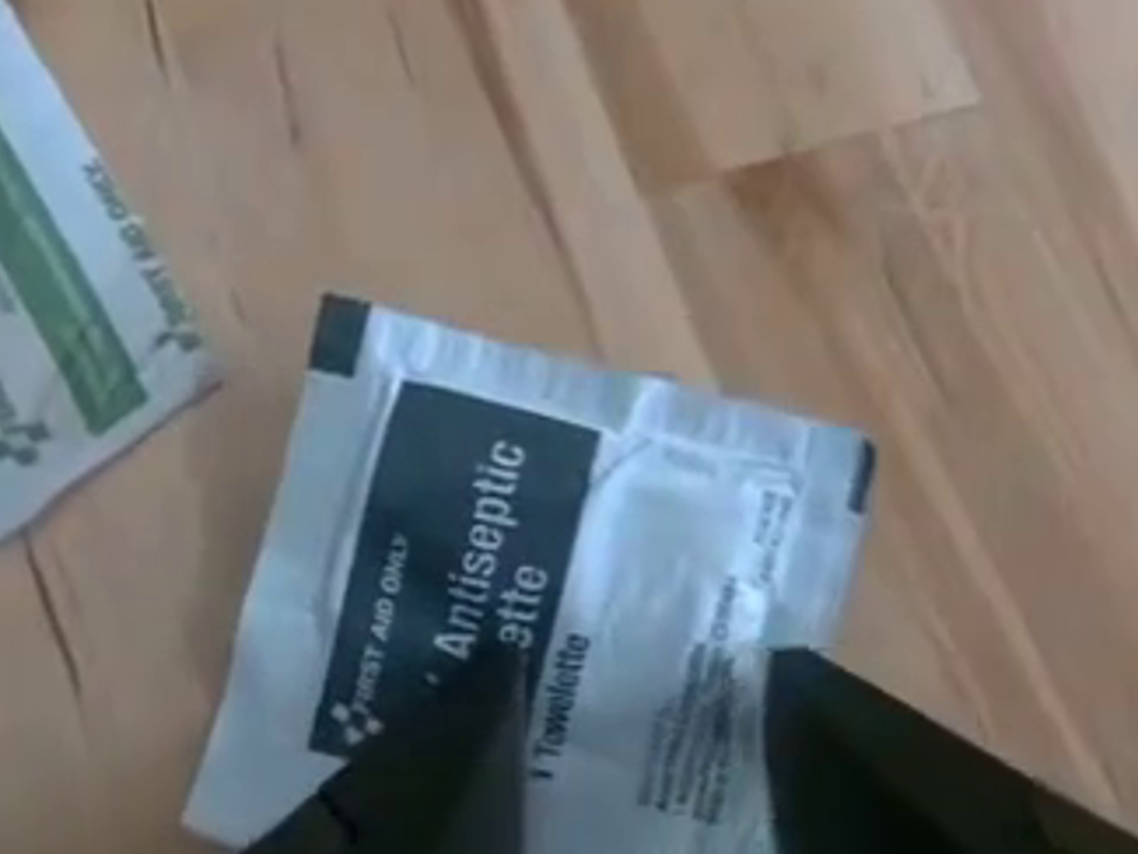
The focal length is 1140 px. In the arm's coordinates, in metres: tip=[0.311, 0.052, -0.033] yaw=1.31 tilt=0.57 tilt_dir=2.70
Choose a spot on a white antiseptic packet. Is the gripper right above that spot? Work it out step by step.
White antiseptic packet: at (565, 568)
Spot straight below the gripper: (660, 690)
Error right in the image ~ -0.012 m
Error up in the image ~ 0.008 m
Image right, in the arm's axes = (cos(yaw), sin(yaw)) = (cos(1.31), sin(1.31)) = (0.258, 0.966)
Image up, in the arm's axes = (-sin(yaw), cos(yaw)) = (-0.966, 0.258)
Move = error right * image right + error up * image up = -0.012 * (0.258, 0.966) + 0.008 * (-0.966, 0.258) = (-0.011, -0.010) m
Target = tip + move = (0.311, 0.052) + (-0.011, -0.010) = (0.300, 0.042) m
Length of the move = sqrt((-0.011)**2 + (-0.010)**2) = 0.015 m
Lined up (within 0.02 m)? 0.015 < 0.02, so yes
